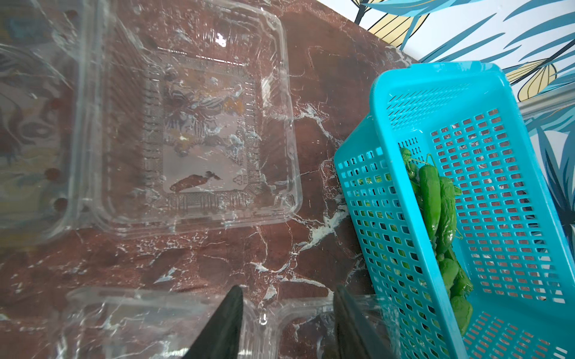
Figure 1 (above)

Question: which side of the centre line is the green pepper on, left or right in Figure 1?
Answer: right

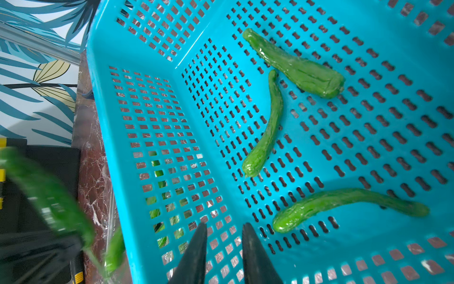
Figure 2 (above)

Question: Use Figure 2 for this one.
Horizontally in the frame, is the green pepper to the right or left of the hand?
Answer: right

